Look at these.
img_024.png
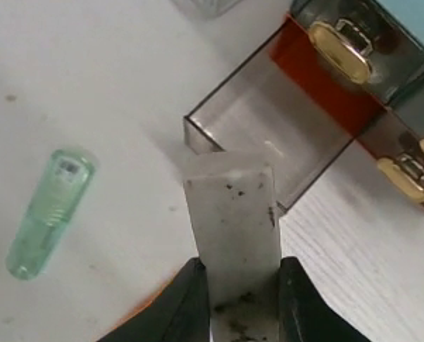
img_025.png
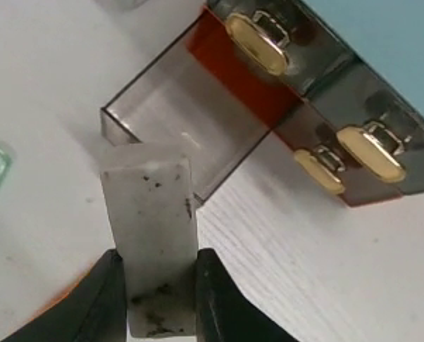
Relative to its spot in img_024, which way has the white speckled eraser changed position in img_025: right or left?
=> Left.
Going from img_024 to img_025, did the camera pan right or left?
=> Right.
